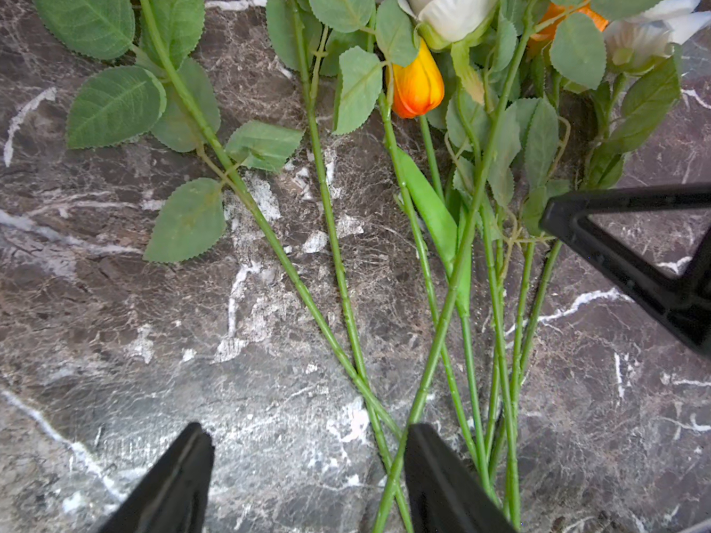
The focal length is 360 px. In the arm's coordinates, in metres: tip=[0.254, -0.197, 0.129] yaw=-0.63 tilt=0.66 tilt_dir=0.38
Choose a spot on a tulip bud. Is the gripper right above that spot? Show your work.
Tulip bud: pixel (417, 80)
Where the gripper would land: (230, 349)
Gap right in the image ≈ 0.105 m
Gap up in the image ≈ 0.150 m
Image right, in the arm's axes = (cos(yaw), sin(yaw)) = (cos(-0.63), sin(-0.63)) = (0.808, -0.589)
Image up, in the arm's axes = (-sin(yaw), cos(yaw)) = (0.589, 0.808)
Move = gap right × image right + gap up × image up = 0.105 × (0.808, -0.589) + 0.150 × (0.589, 0.808) = (0.173, 0.059) m
Target = tip + move = (0.254, -0.197) + (0.173, 0.059) = (0.427, -0.138) m
Distance to move = √(0.173² + 0.059²) = 0.183 m
Lined up (within 0.02 m)? 0.183 ≥ 0.02, so no
